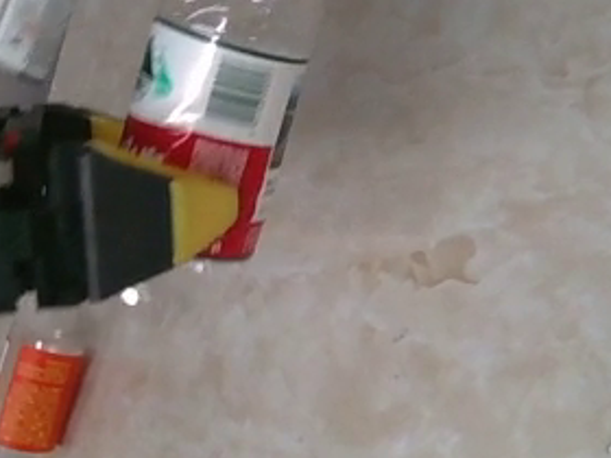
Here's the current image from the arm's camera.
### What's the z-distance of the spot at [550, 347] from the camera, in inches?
15.3

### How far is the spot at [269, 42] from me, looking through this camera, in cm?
33.5

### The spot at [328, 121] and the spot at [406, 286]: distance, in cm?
13.5

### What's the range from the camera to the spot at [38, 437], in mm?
607

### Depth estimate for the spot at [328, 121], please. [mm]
540

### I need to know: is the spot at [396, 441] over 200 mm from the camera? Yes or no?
Yes

